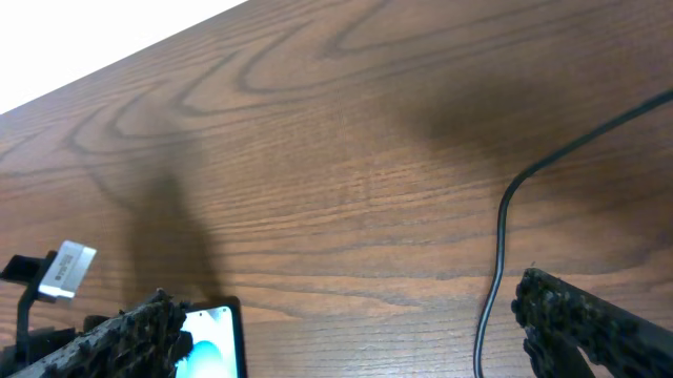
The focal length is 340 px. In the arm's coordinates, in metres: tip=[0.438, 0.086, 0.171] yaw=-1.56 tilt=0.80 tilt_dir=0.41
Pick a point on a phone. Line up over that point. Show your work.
Phone: at (213, 324)
Going straight down, the gripper lands at: (423, 299)
Offset right in the image ~ -0.184 m
Offset up in the image ~ -0.025 m
Image right, in the arm's axes = (cos(yaw), sin(yaw)) = (cos(-1.56), sin(-1.56)) = (0.011, -1.000)
Image up, in the arm's axes = (-sin(yaw), cos(yaw)) = (1.000, 0.011)
Move = offset right * image right + offset up * image up = -0.184 * (0.011, -1.000) + (-0.025) * (1.000, 0.011) = (-0.027, 0.184) m
Goal = tip + move = (0.438, 0.086) + (-0.027, 0.184) = (0.411, 0.270) m
Distance to move = sqrt((-0.027)**2 + 0.184**2) = 0.186 m
Lined up to begin with (within 0.02 m)? 0.186 >= 0.02, so no
